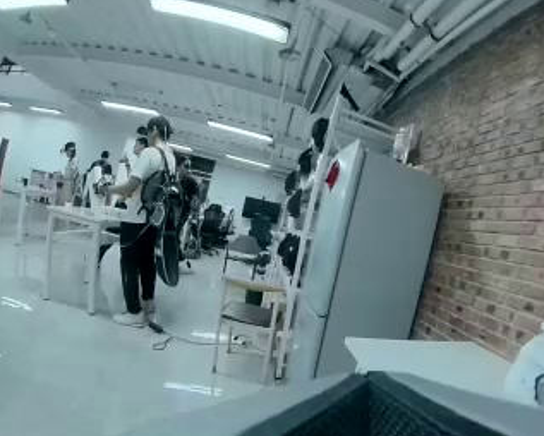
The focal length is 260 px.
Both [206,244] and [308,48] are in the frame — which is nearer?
[308,48]

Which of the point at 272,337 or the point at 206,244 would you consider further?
the point at 206,244

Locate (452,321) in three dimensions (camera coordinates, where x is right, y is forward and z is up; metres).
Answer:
(0.805, 0.930, -0.483)

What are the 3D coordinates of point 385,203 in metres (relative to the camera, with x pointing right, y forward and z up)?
(0.522, 1.142, 0.079)

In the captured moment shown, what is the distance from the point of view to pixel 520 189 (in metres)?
0.71

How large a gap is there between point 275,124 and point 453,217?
3.88m

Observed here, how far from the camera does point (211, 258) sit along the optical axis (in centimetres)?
489.1

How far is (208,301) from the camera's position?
119.19 inches

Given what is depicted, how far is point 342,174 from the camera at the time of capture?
1.25 m

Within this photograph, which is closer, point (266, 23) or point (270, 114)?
point (266, 23)

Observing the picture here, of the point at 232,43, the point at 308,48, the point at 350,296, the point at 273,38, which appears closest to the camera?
the point at 350,296

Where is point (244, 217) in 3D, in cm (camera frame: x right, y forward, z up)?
(-45.4, 448.1, 1.6)

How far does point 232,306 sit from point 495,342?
1.64 meters

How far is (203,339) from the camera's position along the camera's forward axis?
2.11 metres

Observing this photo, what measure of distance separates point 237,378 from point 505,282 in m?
1.67

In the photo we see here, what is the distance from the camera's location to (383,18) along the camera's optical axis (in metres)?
1.62

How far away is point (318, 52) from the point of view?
2528 millimetres

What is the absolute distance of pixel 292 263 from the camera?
169.4 centimetres

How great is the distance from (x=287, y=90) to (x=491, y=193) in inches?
124.01

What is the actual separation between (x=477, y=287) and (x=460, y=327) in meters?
0.20

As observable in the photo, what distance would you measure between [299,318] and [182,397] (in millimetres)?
823

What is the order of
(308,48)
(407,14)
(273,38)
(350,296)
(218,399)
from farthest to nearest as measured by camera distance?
(308,48), (273,38), (407,14), (218,399), (350,296)

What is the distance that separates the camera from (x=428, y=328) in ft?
3.56
